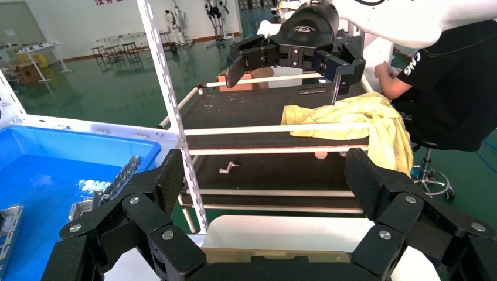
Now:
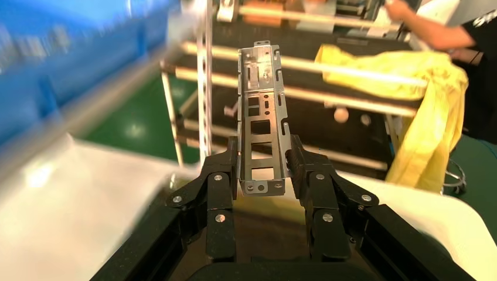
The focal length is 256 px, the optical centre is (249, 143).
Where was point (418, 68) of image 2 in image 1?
[359, 112]
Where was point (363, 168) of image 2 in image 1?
[348, 199]
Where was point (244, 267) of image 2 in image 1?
on the gripper
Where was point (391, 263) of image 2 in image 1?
on the gripper
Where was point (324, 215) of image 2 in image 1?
on the gripper
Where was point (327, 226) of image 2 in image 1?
on the gripper
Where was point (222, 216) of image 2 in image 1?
on the gripper
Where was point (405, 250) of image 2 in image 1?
on the gripper
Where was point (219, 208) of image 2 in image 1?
on the gripper
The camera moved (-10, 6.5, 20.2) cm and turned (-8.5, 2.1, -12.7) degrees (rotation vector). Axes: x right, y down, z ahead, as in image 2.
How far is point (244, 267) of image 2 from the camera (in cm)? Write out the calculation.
In image 1: it moves with the camera, so can't triangulate
Estimated depth ≈ 7.0 cm
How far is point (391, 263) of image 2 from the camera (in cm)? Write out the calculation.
In image 1: it moves with the camera, so can't triangulate
Estimated depth ≈ 9.0 cm
